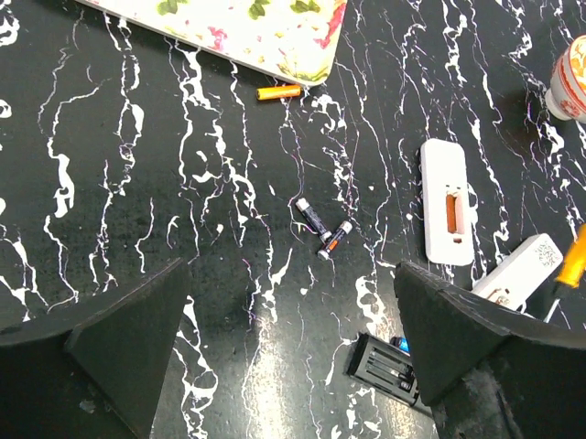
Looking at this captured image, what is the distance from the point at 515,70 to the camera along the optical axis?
0.469 meters

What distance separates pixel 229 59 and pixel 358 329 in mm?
284

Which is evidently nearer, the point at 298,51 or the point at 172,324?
the point at 172,324

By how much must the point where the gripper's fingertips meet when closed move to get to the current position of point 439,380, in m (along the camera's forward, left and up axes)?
(-0.045, -0.045, -0.027)

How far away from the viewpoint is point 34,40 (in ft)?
0.990

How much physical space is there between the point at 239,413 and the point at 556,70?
51.3 centimetres

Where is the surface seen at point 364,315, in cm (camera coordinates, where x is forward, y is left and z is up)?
(32.1, -6.3, -8.3)

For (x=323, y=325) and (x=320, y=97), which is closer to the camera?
(x=323, y=325)

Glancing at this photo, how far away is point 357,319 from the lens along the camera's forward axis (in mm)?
318

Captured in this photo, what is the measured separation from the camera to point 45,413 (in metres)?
0.066

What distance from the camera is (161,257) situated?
0.286 meters

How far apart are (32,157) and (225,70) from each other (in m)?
0.183

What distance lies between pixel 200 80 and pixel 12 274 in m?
0.222

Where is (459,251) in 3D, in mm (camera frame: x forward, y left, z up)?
(342, -159, -28)

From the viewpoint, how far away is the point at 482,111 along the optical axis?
43.1 centimetres

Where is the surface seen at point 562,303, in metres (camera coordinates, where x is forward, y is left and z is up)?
(0.388, -0.295, -0.089)

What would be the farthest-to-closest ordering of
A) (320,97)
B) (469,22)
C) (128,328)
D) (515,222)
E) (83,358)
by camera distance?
1. (469,22)
2. (515,222)
3. (320,97)
4. (128,328)
5. (83,358)

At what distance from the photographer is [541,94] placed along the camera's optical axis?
1.545 ft

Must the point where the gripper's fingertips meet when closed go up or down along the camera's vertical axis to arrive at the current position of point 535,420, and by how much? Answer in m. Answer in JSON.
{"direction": "down", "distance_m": 0.018}

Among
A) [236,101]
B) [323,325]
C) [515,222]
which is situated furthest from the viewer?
[515,222]

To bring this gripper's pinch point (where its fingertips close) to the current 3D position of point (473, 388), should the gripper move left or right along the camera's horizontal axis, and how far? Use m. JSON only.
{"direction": "right", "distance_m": 0.045}

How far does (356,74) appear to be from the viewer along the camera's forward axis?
390 mm

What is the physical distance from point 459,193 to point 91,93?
0.358m

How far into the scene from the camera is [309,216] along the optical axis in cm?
32.4

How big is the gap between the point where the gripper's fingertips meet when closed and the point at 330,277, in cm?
17.8

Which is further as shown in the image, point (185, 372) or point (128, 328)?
point (185, 372)

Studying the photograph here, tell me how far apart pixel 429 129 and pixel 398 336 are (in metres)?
0.229
